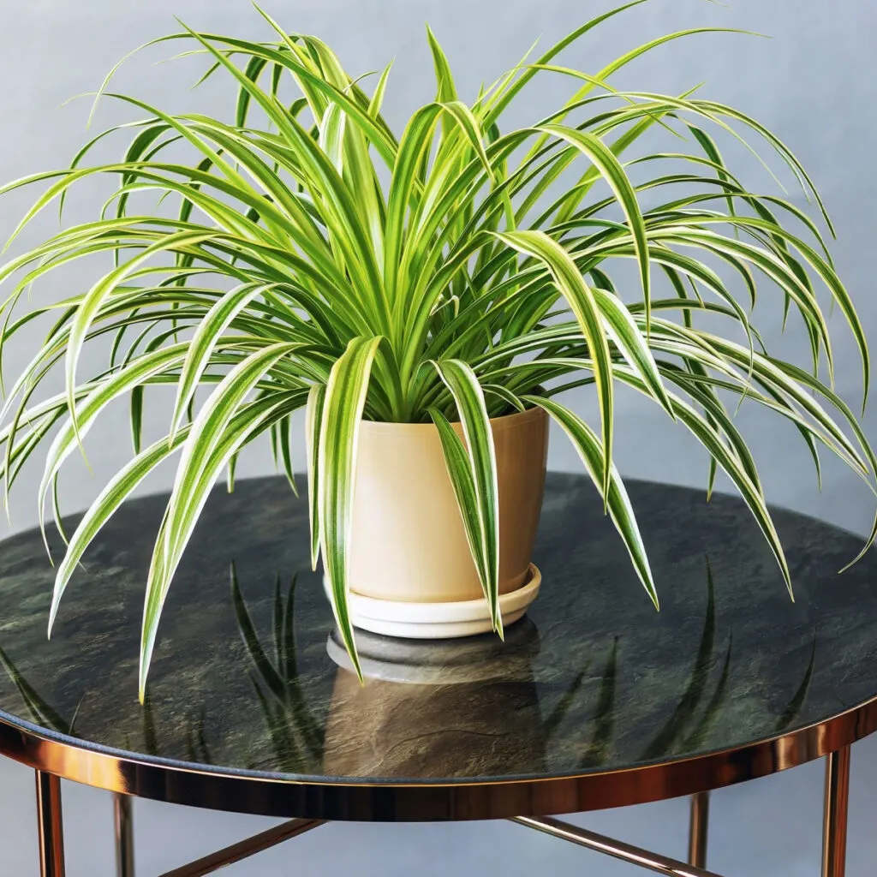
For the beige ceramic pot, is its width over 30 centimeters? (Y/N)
N
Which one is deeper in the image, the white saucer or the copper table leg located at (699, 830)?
copper table leg
